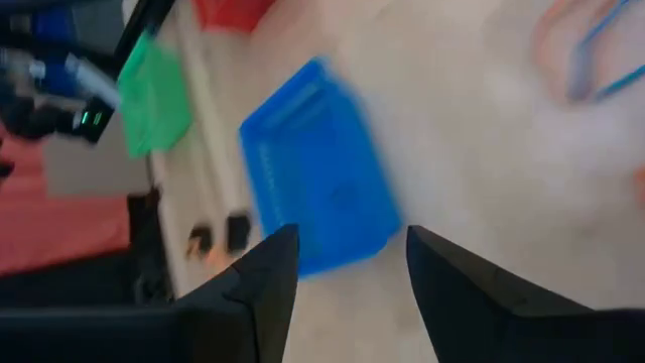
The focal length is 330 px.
Input: Operator check: the blue basket at x=320, y=190 left or right of TCP?
Output: Left
Input: After a 30 centimetres push forward along its pointing axis, is the end effector still shy of the blue basket at x=320, y=190? Yes or no?
Output: No
Input: What is the Euclidean distance from the gripper fingertips to the red basket at x=232, y=14 in centimetres? Roughly is fine. Write numbers in words.
Output: Thirty-four centimetres
